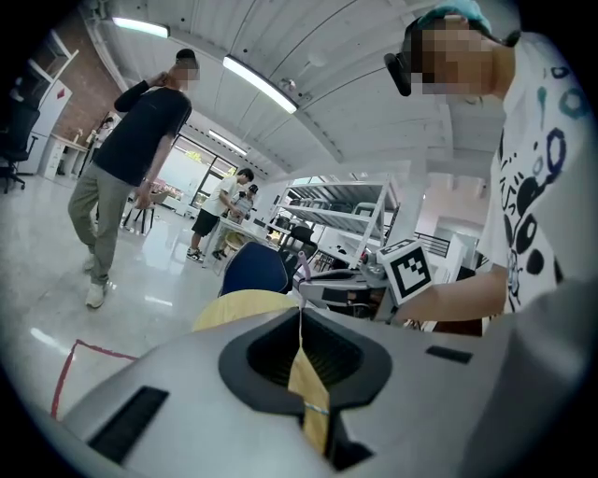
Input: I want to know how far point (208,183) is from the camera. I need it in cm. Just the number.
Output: 451
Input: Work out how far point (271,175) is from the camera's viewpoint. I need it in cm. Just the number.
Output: 510
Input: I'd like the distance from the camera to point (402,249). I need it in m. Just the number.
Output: 0.16
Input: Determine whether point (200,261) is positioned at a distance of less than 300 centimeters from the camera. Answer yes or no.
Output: Yes
